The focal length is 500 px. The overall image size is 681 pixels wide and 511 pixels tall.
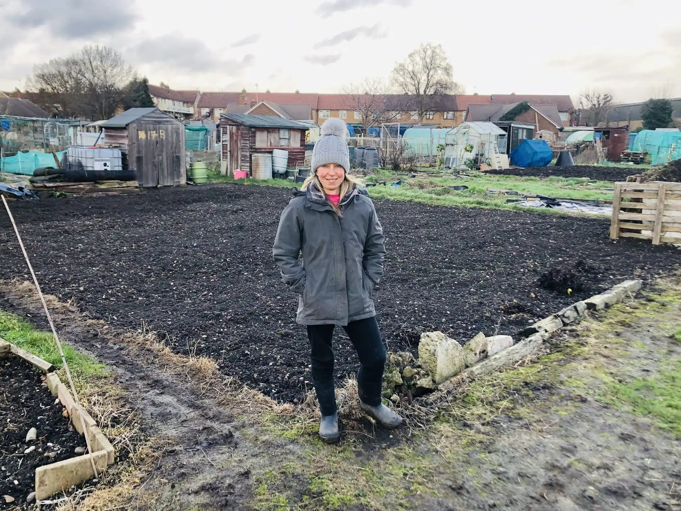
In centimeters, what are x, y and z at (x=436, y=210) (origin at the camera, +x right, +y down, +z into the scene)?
(256, -118, 1340)

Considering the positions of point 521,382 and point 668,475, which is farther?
point 521,382

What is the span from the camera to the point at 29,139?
91.3 feet

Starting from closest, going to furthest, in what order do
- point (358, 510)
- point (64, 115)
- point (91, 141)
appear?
point (358, 510)
point (91, 141)
point (64, 115)

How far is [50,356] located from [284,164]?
1962cm

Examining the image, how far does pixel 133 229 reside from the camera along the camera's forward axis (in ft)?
33.9

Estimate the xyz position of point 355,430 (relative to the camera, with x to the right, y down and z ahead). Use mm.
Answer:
(95, 1084, 3131)

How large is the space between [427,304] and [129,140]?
1578 cm

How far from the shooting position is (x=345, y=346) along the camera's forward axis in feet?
14.7

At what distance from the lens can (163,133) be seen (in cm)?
1885

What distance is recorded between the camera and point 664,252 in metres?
8.18

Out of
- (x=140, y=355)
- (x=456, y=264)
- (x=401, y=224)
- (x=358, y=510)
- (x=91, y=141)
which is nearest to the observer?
(x=358, y=510)

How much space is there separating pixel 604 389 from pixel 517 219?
868cm

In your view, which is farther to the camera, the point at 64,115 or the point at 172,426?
the point at 64,115

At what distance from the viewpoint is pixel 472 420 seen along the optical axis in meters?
3.26

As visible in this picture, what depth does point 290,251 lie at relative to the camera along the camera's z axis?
2884mm

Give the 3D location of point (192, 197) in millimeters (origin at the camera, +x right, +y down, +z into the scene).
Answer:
(-4612, -1812, 15682)

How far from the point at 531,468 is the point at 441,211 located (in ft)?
35.7

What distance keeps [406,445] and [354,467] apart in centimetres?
39

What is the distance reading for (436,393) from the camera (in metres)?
3.54

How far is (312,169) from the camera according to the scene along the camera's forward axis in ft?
9.86

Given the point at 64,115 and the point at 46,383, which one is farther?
the point at 64,115

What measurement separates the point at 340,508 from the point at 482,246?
6.87 meters
